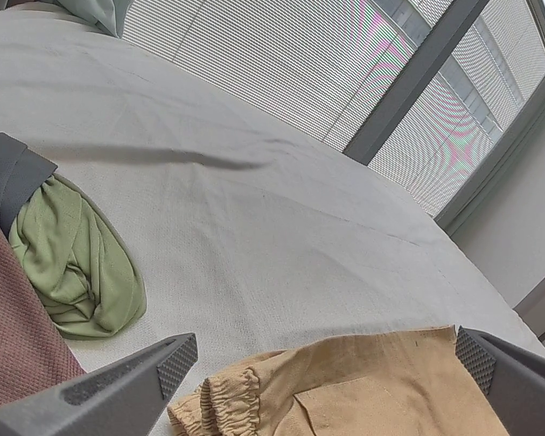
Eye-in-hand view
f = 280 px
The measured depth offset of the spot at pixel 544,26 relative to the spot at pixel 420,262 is 376mm.
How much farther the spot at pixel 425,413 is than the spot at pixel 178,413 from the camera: 116mm.
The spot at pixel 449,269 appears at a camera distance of 784mm.
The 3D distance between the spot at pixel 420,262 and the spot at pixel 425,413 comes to 485mm.
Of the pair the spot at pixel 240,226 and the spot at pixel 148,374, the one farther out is the spot at pixel 240,226.
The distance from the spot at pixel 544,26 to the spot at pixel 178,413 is 2539mm.
